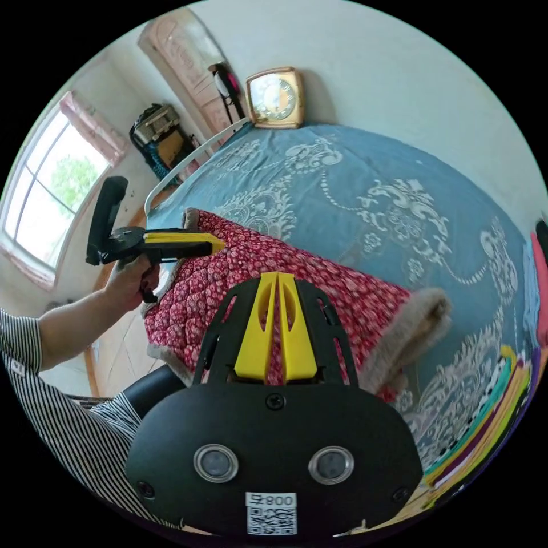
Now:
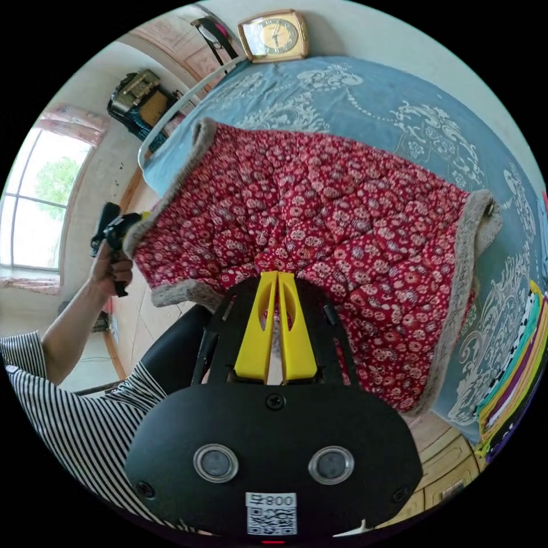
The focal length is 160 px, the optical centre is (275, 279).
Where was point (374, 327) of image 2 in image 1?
hidden
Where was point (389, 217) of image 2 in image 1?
hidden
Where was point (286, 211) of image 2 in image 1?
hidden
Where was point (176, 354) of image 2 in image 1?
[151, 394]
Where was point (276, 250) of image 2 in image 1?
hidden
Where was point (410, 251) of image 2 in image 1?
hidden
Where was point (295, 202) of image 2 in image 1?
hidden
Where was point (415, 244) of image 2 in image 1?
hidden
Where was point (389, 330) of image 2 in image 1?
hidden
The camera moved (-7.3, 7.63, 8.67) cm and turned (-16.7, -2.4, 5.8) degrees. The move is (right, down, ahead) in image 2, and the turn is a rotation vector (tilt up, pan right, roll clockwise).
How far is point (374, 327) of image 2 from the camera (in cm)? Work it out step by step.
Match in image 1: hidden, so can't triangulate
Estimated depth: about 14.5 cm
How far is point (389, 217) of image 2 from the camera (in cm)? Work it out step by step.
Match in image 1: hidden, so can't triangulate
Estimated depth: about 14.7 cm
